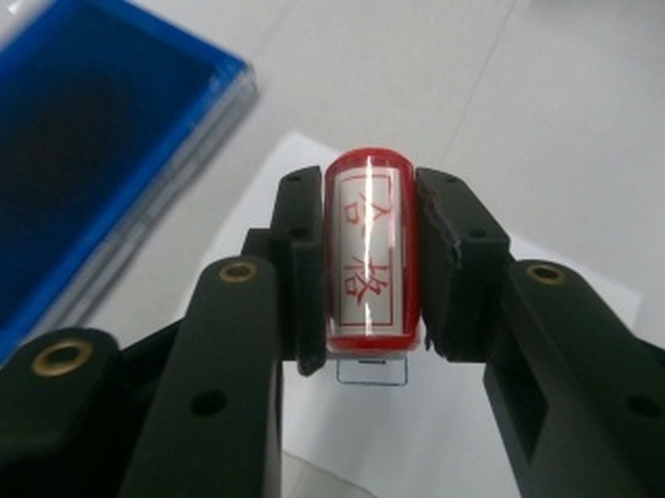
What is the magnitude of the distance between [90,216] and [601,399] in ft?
0.507

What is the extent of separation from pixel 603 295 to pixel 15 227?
0.687 ft

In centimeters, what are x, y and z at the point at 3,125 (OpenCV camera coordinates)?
(-12.0, -4.5, 16.4)

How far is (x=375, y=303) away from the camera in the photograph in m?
0.101

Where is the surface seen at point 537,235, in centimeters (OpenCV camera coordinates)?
(7.9, -0.5, 17.2)

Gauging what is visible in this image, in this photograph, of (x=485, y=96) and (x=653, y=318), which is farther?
(x=485, y=96)

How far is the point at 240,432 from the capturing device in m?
0.050

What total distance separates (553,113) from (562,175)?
0.098 feet

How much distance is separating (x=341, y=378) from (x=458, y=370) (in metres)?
0.040

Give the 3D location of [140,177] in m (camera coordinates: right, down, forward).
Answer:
(-0.067, -0.025, 0.158)

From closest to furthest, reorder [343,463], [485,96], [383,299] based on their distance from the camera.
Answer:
[383,299] → [343,463] → [485,96]

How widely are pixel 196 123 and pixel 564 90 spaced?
0.156m

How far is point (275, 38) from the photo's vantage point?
0.198 meters

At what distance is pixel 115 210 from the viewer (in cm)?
15.4

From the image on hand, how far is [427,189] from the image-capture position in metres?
0.103

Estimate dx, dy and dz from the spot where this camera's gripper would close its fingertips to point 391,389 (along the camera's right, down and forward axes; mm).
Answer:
(14, 52, 44)

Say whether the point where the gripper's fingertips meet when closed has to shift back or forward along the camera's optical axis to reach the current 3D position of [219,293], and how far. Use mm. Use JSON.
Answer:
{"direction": "back", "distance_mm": 33}

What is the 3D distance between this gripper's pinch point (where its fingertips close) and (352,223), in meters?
0.003

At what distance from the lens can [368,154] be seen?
0.108 meters

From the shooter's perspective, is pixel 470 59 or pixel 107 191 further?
pixel 470 59

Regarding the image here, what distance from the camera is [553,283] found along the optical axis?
76 mm

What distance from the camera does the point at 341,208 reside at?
0.106m

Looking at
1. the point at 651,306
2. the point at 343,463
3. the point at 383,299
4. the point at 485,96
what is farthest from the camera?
the point at 485,96

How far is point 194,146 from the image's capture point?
16.9 cm

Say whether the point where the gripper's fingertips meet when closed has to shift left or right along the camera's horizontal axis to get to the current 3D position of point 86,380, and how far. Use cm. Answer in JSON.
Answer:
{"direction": "left", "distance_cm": 3.7}

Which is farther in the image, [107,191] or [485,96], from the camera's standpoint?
[485,96]

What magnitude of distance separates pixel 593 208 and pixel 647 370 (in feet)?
0.454
